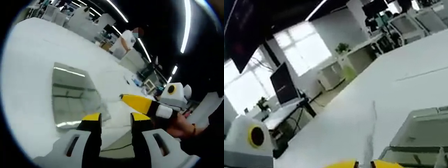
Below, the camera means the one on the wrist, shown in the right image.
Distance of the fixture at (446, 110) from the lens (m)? about 0.27 meters
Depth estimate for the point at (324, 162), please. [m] about 0.43 meters
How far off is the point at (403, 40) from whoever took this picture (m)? about 2.45 meters
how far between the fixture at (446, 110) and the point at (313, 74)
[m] about 5.26 meters
